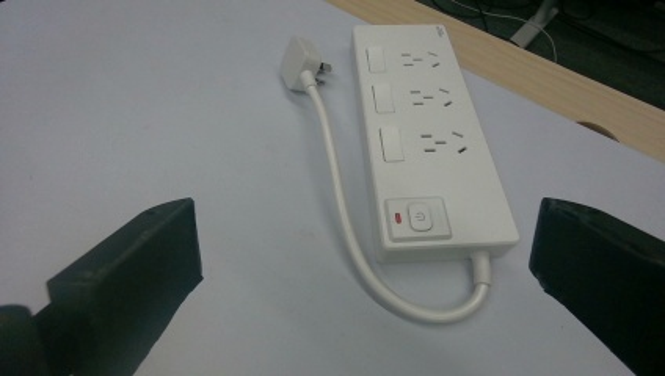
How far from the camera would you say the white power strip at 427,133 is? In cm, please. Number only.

24.4

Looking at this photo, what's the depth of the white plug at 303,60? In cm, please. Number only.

26.9

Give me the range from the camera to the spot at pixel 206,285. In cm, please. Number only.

21.2

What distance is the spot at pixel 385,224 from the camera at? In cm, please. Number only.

20.8

